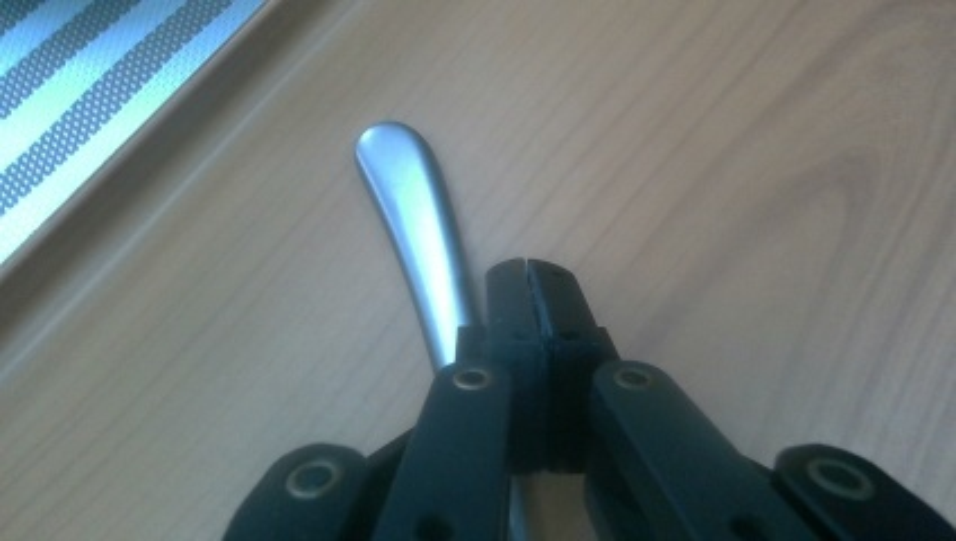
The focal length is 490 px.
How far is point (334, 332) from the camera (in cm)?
11.3
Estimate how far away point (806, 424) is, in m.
0.108
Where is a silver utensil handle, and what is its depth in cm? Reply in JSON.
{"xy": [411, 213], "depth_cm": 11.6}
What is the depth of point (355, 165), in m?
0.122
